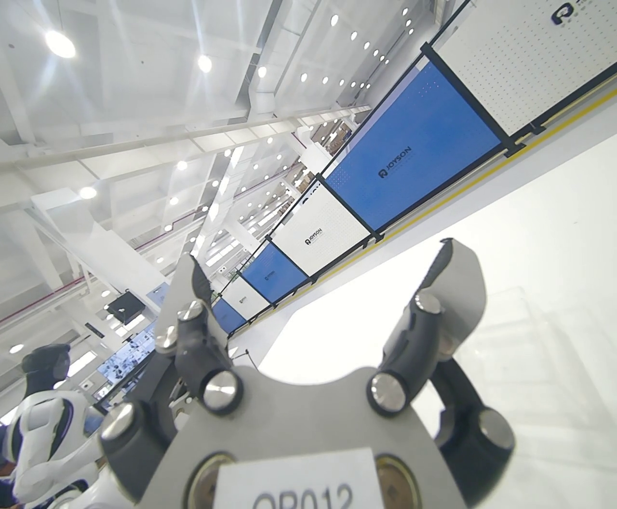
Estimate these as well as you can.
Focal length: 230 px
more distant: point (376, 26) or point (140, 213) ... point (376, 26)
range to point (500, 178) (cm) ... 157
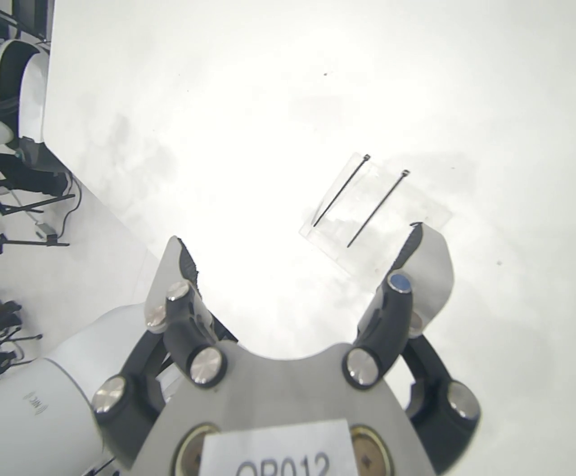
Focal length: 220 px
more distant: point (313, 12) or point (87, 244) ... point (87, 244)
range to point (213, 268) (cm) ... 31
